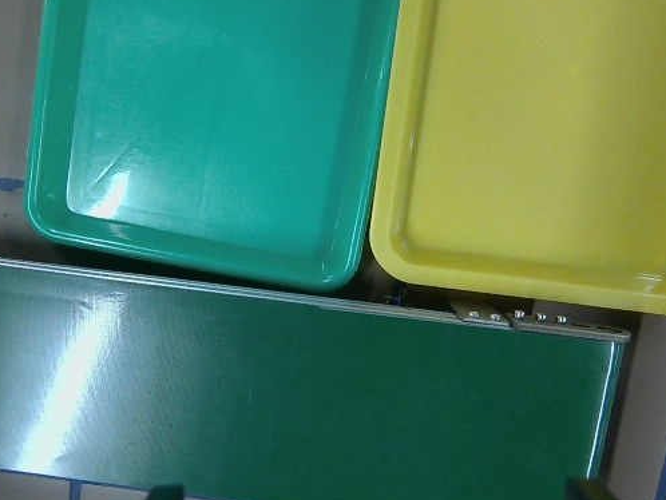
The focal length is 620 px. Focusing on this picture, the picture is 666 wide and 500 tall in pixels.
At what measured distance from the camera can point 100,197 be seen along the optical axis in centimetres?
48.4

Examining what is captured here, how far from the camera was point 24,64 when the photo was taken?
47.4cm

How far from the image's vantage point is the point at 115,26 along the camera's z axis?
46.7cm

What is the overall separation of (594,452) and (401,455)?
13.3 cm

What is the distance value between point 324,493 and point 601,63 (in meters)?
0.370

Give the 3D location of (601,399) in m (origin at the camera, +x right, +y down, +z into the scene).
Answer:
(0.182, 0.101, 0.421)

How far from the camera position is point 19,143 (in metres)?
0.482

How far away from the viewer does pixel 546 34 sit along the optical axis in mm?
459

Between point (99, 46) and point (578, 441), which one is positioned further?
point (99, 46)

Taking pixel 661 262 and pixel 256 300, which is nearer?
pixel 256 300

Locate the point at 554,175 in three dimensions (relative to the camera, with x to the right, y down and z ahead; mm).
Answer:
(166, -56, 472)

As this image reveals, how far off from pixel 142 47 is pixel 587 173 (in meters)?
0.346

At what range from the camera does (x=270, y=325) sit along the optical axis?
422 mm

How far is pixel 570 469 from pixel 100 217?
0.394m

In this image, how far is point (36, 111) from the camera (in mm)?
455

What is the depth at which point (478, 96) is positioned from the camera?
46.5 cm

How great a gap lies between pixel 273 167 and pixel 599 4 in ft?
0.867

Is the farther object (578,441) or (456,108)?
(456,108)

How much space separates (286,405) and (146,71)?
0.882 ft

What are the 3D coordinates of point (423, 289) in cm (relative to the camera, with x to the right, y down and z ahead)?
(7.1, 3.1, 48.7)

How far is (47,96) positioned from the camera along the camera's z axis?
0.455m
